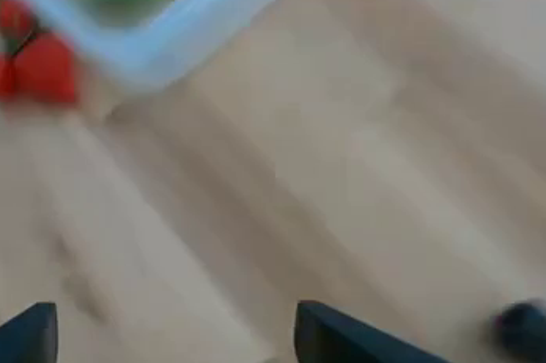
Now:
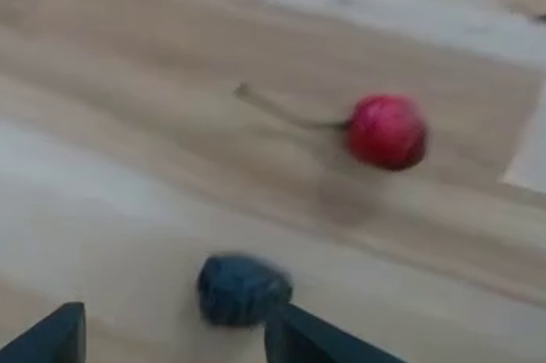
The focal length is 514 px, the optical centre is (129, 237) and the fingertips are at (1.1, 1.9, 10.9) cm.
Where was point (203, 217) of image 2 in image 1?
[510, 272]
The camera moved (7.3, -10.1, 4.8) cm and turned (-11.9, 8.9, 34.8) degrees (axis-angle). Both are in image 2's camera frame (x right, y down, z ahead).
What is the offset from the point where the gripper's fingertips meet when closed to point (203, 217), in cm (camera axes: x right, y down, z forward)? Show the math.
In image 1: (510, 272)
Lens distortion: small
Without the rotation = (510, 272) rotated by (11.9, -8.9, -34.8) degrees = (342, -20)
Parallax in y = -20 - 217 = -237 px
Pixels from centre = -20 - 237 = -257 px
Depth = (focal length · move down - pixels from centre · move ahead) / parallax = (514 · (-10.1) - (-257) · 4.8) / (-237) = (-5191.4 - (-1233.6)) / (-237) = -3957.8 / (-237) = 16.7 cm
Right of the camera = (x - centre x) · depth / focal length = (203 - 129) · 16.7 / 514 = 2.4 cm
Down from the camera = (y - centre y) · depth / focal length = (217 - 237) · 16.7 / 514 = -0.6 cm
Offset = (right, down, depth) - fingertips = (2.4, -0.6, 16.7) - (1.1, 1.9, 10.9) = (1.3, -2.5, 5.8) cm
Between the fingers? no
